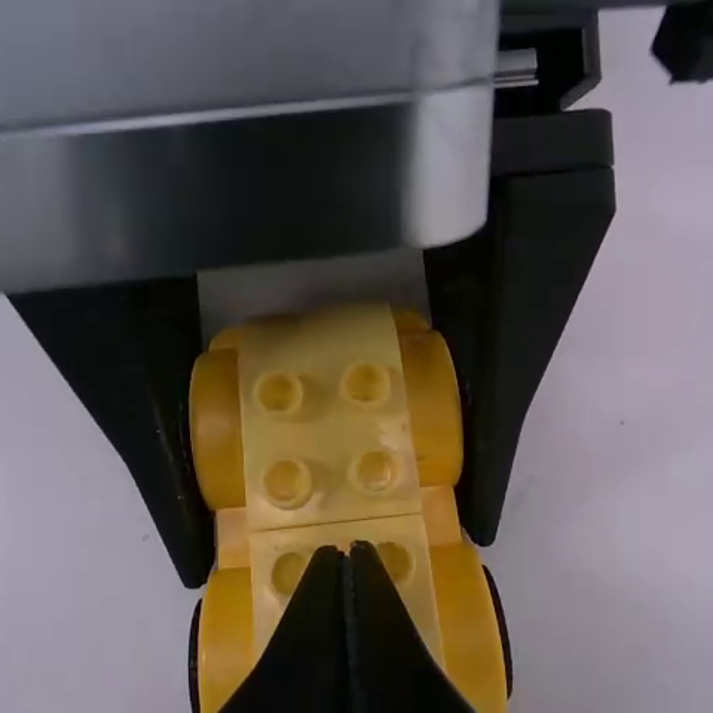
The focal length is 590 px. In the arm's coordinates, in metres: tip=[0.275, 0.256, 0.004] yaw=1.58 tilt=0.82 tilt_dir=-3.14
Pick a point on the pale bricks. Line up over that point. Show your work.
Pale bricks: pixel (326, 444)
Going straight down, the gripper lands at: (345, 579)
Gap right in the picture ≈ -0.003 m
Gap up in the picture ≈ 0.022 m
Picture right, in the arm's axes = (cos(yaw), sin(yaw)) = (cos(1.58), sin(1.58)) = (-0.009, 1.000)
Picture up, in the arm's axes = (-sin(yaw), cos(yaw)) = (-1.000, -0.009)
Move = gap right · picture right + gap up · picture up = -0.003 · (-0.009, 1.000) + 0.022 · (-1.000, -0.009) = (-0.022, -0.003) m
Goal = tip + move = (0.275, 0.256) + (-0.022, -0.003) = (0.253, 0.253) m
Length of the move = √((-0.022)² + (-0.003)²) = 0.022 m
Already lined up (within 0.02 m)? 0.022 ≥ 0.02, so no
